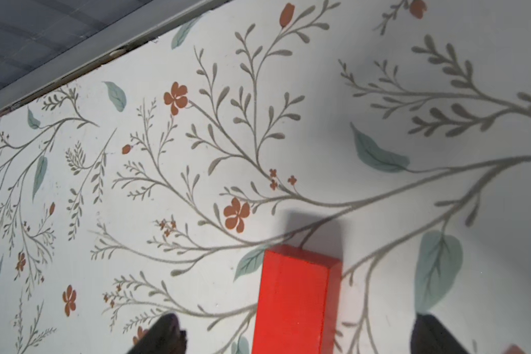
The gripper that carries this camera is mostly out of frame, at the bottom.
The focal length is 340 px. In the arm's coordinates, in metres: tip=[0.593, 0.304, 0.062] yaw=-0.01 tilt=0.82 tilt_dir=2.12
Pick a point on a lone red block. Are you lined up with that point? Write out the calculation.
Lone red block: pixel (292, 340)
Going straight down, the gripper lands at: (360, 299)
Error right in the picture ≈ -0.021 m
Error up in the picture ≈ -0.013 m
Picture right, in the arm's axes = (cos(yaw), sin(yaw)) = (cos(-0.01), sin(-0.01)) = (1.000, -0.010)
Picture up, in the arm's axes = (-sin(yaw), cos(yaw)) = (0.010, 1.000)
Move = error right × picture right + error up × picture up = -0.021 × (1.000, -0.010) + (-0.013) × (0.010, 1.000) = (-0.021, -0.013) m
Goal = tip + move = (0.593, 0.304) + (-0.021, -0.013) = (0.572, 0.291) m
Distance to move = √((-0.021)² + (-0.013)²) = 0.025 m
Lined up (within 0.02 m)? 0.025 ≥ 0.02, so no
